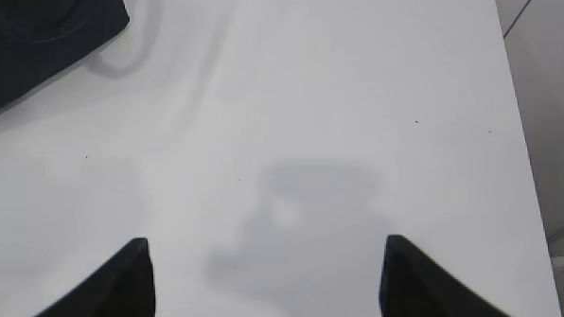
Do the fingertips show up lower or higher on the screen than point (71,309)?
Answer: In the image, the fingertips appear higher than point (71,309).
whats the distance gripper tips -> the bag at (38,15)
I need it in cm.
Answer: The distance from the fingertips to the bag at (38,15) is 31.4 cm.
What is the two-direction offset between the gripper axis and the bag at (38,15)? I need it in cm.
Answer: The alignment correction needed for the bag at (38,15) in the tool frame is 16.3 cm left and 3.5 cm up.
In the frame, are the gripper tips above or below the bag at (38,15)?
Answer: In the frame, the gripper tips are below the bag at (38,15).
